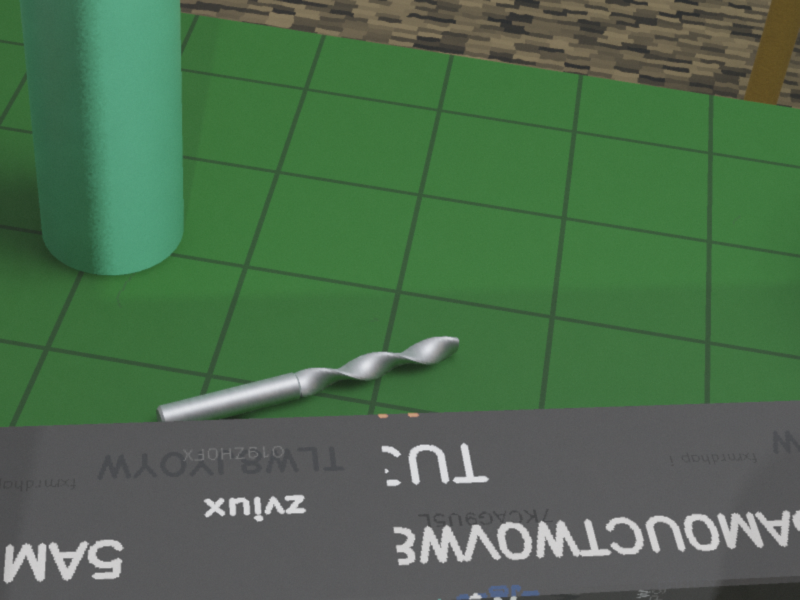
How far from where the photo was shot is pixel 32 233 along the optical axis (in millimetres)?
384

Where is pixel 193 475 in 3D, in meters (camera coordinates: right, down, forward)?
(-0.037, 0.032, 0.285)

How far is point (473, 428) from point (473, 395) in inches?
2.27

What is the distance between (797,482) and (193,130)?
0.19 meters

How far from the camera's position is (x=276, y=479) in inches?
11.27

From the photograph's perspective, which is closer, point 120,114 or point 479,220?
point 120,114

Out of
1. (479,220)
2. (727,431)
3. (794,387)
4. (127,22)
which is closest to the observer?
(727,431)

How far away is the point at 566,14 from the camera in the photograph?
1.95 metres

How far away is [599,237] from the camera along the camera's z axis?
0.40m

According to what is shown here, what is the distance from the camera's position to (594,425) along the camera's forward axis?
11.90 inches

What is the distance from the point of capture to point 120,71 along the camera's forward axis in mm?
335

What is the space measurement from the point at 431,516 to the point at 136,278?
0.403ft

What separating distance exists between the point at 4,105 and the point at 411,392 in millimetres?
144

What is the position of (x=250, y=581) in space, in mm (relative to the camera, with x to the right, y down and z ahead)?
(-25, 48, 270)

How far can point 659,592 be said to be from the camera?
27.7 cm

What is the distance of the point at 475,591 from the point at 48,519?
0.247ft

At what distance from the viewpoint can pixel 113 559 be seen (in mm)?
271

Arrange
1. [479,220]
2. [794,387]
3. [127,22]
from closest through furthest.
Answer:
1. [127,22]
2. [794,387]
3. [479,220]

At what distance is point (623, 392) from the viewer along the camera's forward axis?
36.1 cm

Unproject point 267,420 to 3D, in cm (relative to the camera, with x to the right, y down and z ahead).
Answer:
(-2.5, 2.3, 29.6)

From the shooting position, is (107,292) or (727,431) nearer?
(727,431)

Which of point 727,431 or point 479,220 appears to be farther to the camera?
point 479,220

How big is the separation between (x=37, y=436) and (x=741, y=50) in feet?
5.67
